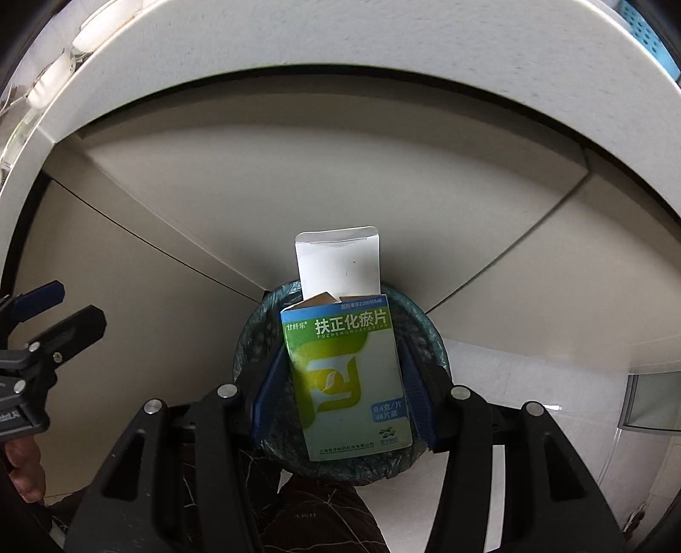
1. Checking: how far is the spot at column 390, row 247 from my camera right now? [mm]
210 millimeters from the camera.
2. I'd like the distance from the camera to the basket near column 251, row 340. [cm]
That's 33.3 centimeters.
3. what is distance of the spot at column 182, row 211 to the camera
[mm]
About 273 millimeters from the camera.
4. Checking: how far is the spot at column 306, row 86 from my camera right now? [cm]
Looks like 8.0 centimeters.
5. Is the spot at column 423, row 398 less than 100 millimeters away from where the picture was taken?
yep
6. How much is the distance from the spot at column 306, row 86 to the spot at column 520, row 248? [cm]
Best guess: 15.1 centimeters.
